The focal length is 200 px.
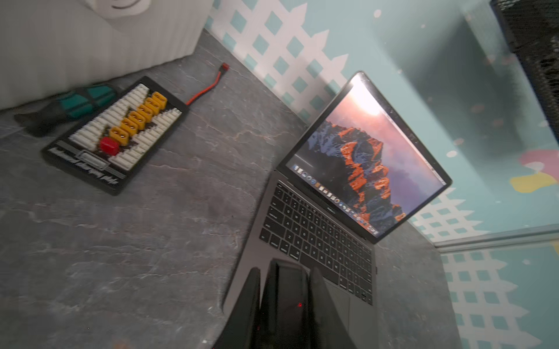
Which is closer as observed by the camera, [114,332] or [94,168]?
[114,332]

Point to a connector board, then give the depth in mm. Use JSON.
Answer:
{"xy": [118, 136], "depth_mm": 210}

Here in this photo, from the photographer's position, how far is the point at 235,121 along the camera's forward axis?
0.353 metres

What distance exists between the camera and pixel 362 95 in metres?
0.308

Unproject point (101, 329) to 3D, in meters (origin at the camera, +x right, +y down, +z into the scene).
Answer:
(-0.157, 0.130, 0.169)

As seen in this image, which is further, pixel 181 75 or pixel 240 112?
pixel 240 112

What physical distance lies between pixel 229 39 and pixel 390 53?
34.4cm

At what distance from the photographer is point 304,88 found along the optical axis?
478mm

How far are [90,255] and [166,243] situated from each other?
6.2 centimetres

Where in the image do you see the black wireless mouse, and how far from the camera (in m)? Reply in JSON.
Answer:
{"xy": [286, 302], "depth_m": 0.069}

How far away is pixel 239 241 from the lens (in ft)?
0.896

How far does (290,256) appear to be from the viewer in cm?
30.5

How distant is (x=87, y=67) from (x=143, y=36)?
6.4cm

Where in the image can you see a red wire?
(209, 87)

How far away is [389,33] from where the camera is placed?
0.367 meters

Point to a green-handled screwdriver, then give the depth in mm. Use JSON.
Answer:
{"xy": [81, 99], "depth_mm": 204}

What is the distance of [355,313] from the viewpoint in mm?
342

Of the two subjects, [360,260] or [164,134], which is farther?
[360,260]

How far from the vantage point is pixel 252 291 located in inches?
2.69

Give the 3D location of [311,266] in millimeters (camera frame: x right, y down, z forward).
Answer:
(49, 150, 321)

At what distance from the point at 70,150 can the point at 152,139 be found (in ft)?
0.231
